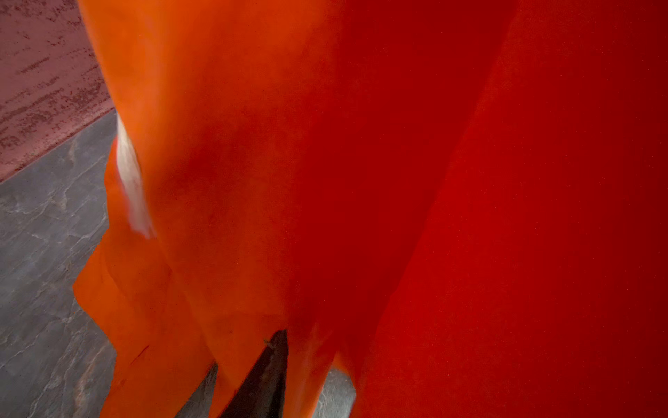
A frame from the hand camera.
As for the surface at (266,393) and the surface at (396,342), the farther away is the surface at (396,342).
As for the surface at (65,22) and the surface at (81,277), the farther away is the surface at (65,22).
From the lens, the surface at (64,309) is about 22.9 centimeters away.
The surface at (53,341) has a depth from the camera of 21.7 centimeters.
The z-distance from the camera to the surface at (79,352) is 21.2 centimeters.
The surface at (53,341) and the surface at (81,277) are 5.4 centimeters apart.
The vector from the surface at (266,393) to the surface at (65,22) has a length of 46.1 centimeters.
